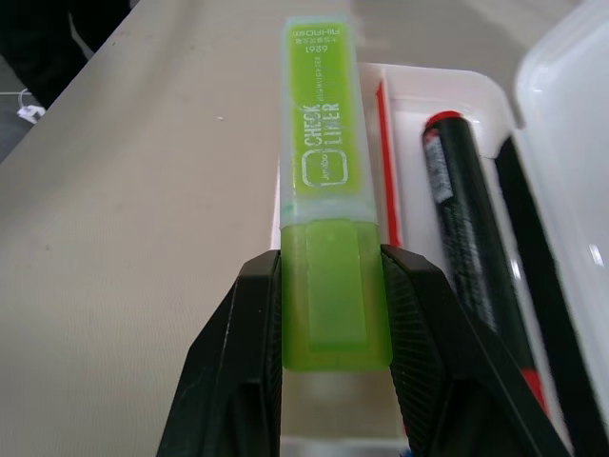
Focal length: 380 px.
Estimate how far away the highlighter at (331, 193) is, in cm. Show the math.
Actual size: about 2.4 cm
Edge pixels: (280, 194), (373, 193)
Size in pixels = sqrt((373 - 280)^2 + (194 - 193)^2) = 93 px
Distance = focal length * actual size / size in pixels = 380 * 2.4 / 93 = 9.8 cm
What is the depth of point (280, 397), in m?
0.074
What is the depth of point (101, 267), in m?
0.132
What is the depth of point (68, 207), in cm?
14.3
